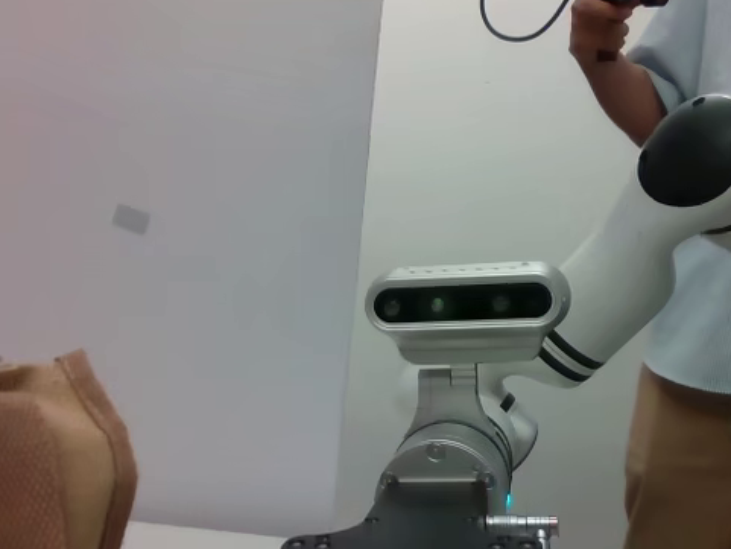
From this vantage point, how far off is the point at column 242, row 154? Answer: 81.0 centimetres
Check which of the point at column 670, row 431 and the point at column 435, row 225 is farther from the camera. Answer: the point at column 435, row 225
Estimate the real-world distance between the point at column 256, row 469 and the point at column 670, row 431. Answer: 47.3 centimetres
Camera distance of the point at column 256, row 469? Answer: 81.8 centimetres
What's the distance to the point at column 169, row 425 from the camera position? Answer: 81.9 centimetres
